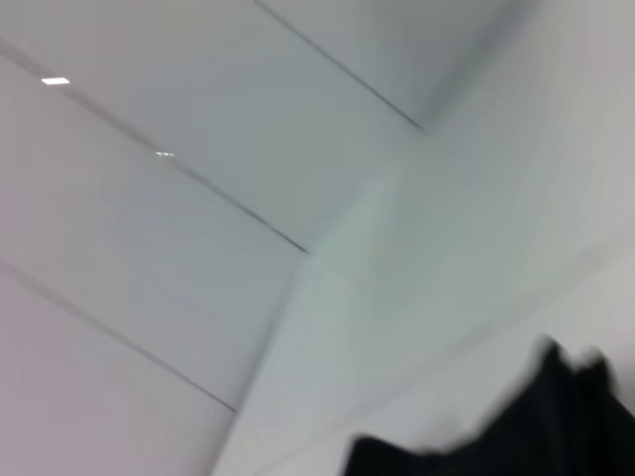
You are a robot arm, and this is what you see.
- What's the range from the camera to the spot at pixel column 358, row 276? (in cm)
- 90.3 centimetres
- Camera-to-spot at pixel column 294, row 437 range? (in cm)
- 73.7 centimetres
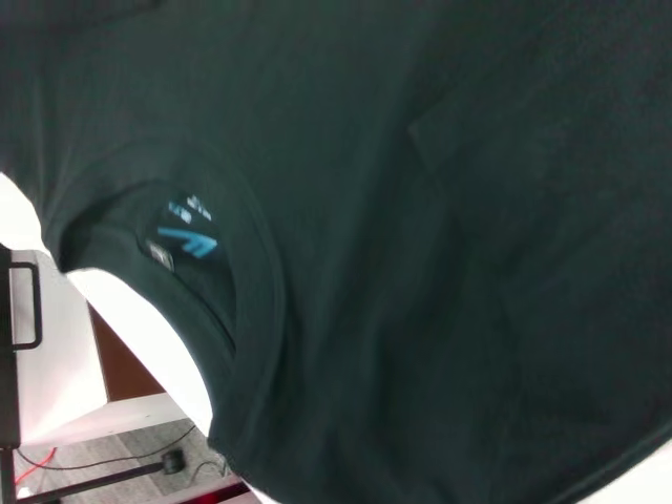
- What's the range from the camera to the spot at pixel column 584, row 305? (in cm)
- 22.2 centimetres
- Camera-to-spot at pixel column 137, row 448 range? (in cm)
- 148.4 centimetres
